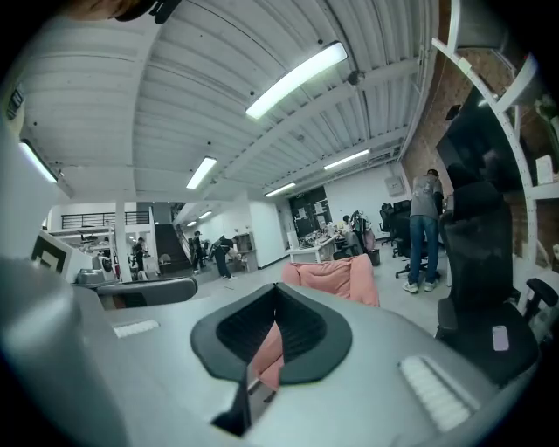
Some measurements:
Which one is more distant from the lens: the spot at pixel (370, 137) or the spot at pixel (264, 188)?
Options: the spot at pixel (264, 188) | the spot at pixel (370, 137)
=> the spot at pixel (264, 188)
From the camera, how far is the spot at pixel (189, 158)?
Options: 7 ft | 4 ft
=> 7 ft
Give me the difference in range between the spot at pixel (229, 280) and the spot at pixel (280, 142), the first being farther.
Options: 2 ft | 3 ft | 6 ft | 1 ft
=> 3 ft
